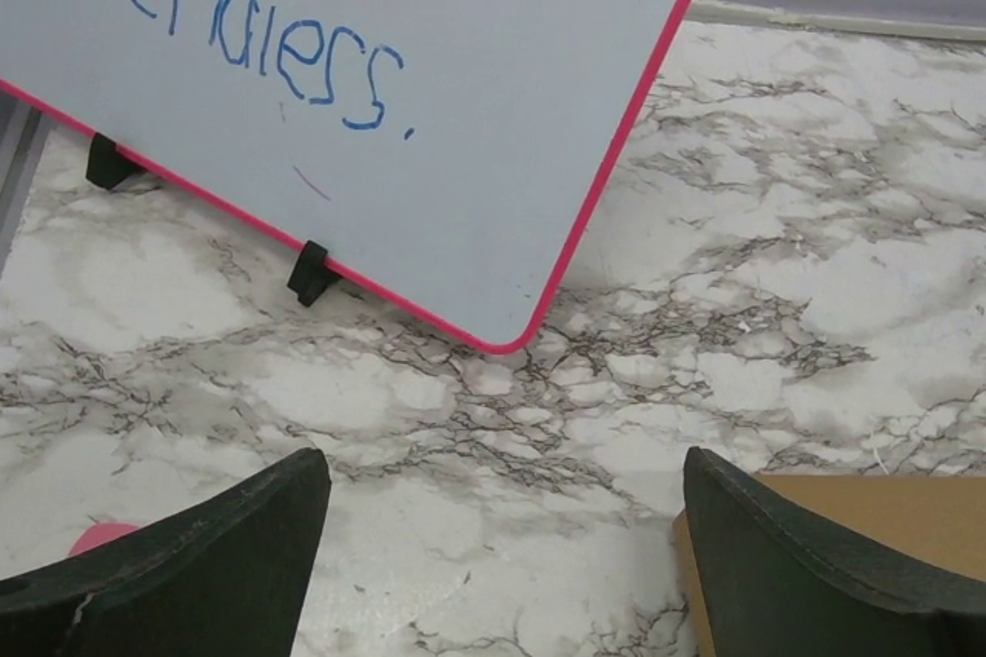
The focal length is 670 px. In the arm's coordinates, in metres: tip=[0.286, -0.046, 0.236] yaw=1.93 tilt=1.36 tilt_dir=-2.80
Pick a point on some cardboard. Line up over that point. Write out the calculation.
Cardboard: pixel (949, 520)
Going straight down, the gripper lands at: (465, 614)
Offset right in the picture ≈ 0.241 m
Offset up in the picture ≈ 0.040 m
Picture right, in the arm's axes = (cos(yaw), sin(yaw)) = (cos(1.93), sin(1.93)) = (-0.352, 0.936)
Picture up, in the arm's axes = (-sin(yaw), cos(yaw)) = (-0.936, -0.352)
Move = offset right * picture right + offset up * picture up = 0.241 * (-0.352, 0.936) + 0.040 * (-0.936, -0.352) = (-0.122, 0.211) m
Target = tip + move = (0.286, -0.046) + (-0.122, 0.211) = (0.164, 0.165) m
Distance to move = sqrt((-0.122)^2 + 0.211^2) = 0.244 m
Lined up before the move (within 0.02 m)? 0.244 >= 0.02, so no
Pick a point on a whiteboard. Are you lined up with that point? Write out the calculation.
Whiteboard: pixel (401, 127)
Going straight down, the gripper lands at: (465, 614)
Offset right in the picture ≈ -0.050 m
Offset up in the picture ≈ 0.229 m
Picture right, in the arm's axes = (cos(yaw), sin(yaw)) = (cos(1.93), sin(1.93)) = (-0.352, 0.936)
Picture up, in the arm's axes = (-sin(yaw), cos(yaw)) = (-0.936, -0.352)
Move = offset right * picture right + offset up * picture up = -0.050 * (-0.352, 0.936) + 0.229 * (-0.936, -0.352) = (-0.197, -0.127) m
Target = tip + move = (0.286, -0.046) + (-0.197, -0.127) = (0.089, -0.173) m
Distance to move = sqrt((-0.197)^2 + (-0.127)^2) = 0.234 m
Lined up (within 0.02 m)? 0.234 >= 0.02, so no
